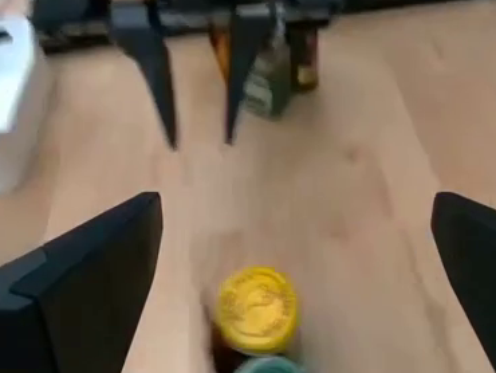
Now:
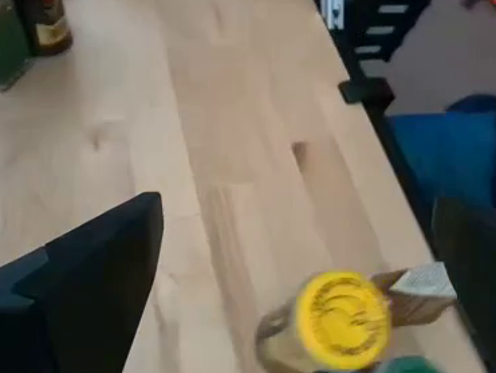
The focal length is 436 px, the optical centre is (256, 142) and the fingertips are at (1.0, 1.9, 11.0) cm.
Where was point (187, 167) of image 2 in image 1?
[432, 176]
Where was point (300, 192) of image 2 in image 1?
out of view
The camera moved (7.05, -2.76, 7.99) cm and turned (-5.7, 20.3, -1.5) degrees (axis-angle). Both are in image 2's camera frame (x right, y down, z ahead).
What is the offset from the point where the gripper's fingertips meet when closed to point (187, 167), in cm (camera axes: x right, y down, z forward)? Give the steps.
In image 1: (432, 176)
Lens distortion: small
Corrected for the turn = (432, 176) rotated by (5.7, -20.3, 1.5) degrees = (268, 134)
Disparity in x = 268 - 187 = 81 px
Pixels from centre = 268 - 256 = 12 px
Depth = (focal length * move right - pixels from centre * move ahead) / disparity = (436 * 7.05 - 12 * 7.99) / 81 = (3073.8 - 95.88) / 81 = 2977.92 / 81 = 36.8 cm
Right of the camera = (x - centre x) * depth / focal length = (187 - 256) * 36.8 / 436 = -5.8 cm
Down from the camera = (y - centre y) * depth / focal length = (167 - 142) * 36.8 / 436 = 2.1 cm
Offset = (right, down, depth) - fingertips = (-5.8, 2.1, 36.8) - (1.0, 1.9, 11.0) = (-6.8, 0.2, 25.8) cm
Between the fingers? no
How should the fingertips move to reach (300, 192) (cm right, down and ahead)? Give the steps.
In image 1: out of view, so can't triangulate
Estimated depth ~ 37.4 cm
Right of the camera = (x - centre x) * depth / focal length = (300 - 256) * 37.4 / 436 = 3.8 cm
Down from the camera = (y - centre y) * depth / focal length = (192 - 142) * 37.4 / 436 = 4.3 cm
Offset = (right, down, depth) - fingertips = (3.8, 4.3, 37.4) - (1.0, 1.9, 11.0) = (2.8, 2.4, 26.4) cm
Between the fingers? no
